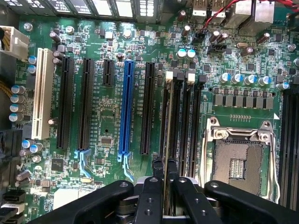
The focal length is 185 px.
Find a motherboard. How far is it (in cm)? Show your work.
Position in the image: (103, 135)
Endpoints: (10, 119), (281, 110)
Size in pixels = sqrt((281 - 10)^2 + (119 - 110)^2) = 271 px
Actual size: about 27.2 cm
Depth = focal length * actual size / size in pixels = 185 * 27.2 / 271 = 18.6 cm
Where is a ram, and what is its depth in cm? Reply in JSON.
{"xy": [167, 126], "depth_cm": 18.5}
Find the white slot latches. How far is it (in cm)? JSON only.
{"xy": [190, 74], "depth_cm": 17.0}
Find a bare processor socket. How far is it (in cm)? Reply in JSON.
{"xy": [240, 163], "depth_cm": 18.6}
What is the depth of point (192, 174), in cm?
18.3
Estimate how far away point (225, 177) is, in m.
0.18
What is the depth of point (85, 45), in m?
0.19
